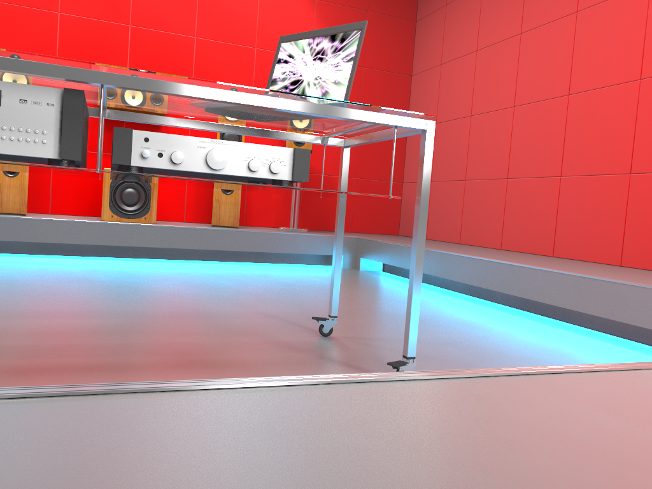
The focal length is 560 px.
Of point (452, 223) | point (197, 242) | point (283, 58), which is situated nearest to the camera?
point (283, 58)

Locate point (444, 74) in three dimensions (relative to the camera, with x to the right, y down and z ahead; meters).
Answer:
(1.00, -1.44, 4.78)

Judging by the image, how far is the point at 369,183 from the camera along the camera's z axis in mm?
5224

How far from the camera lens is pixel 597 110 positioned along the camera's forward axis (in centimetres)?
326

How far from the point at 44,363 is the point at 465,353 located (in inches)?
48.9

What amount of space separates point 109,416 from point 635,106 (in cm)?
327

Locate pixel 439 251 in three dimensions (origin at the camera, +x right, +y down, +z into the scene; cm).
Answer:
(66, 4, 327)

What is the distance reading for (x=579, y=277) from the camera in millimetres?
2306

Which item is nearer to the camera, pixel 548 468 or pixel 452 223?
pixel 548 468

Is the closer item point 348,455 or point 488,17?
point 348,455

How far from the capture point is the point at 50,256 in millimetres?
3714

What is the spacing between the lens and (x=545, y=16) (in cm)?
368

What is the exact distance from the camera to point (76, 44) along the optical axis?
425 cm

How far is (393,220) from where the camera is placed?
17.5 feet

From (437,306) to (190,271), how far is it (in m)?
1.54

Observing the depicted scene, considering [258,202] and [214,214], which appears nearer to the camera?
[214,214]

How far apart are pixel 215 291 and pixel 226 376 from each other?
53.7 inches

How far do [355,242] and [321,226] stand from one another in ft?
2.61

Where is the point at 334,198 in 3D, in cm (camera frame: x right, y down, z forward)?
(8, -41, 511)

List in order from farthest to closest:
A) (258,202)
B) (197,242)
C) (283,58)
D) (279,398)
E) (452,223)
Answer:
(258,202) > (452,223) > (197,242) > (283,58) > (279,398)

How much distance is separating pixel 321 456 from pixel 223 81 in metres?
4.59

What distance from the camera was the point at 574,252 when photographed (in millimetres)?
3364

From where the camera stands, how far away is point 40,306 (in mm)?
2091
